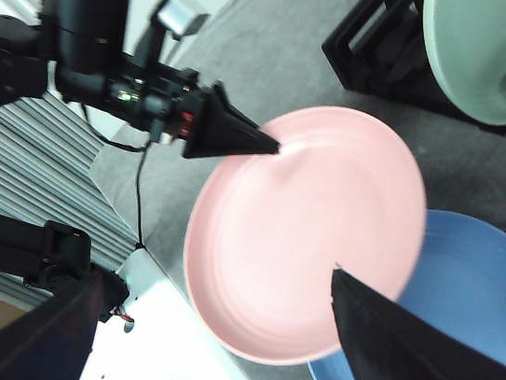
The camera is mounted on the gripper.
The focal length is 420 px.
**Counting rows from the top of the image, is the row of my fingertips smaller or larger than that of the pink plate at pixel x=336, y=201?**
Larger

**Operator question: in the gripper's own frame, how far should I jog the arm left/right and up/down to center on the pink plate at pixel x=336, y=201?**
Right: 95 mm and down: 60 mm

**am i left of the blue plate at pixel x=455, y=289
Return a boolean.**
True

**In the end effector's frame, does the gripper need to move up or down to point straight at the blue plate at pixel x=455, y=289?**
Down

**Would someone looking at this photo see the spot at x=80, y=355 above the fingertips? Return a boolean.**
False

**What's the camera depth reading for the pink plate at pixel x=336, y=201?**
~330 mm

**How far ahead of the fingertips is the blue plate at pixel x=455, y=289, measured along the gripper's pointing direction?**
~193 mm

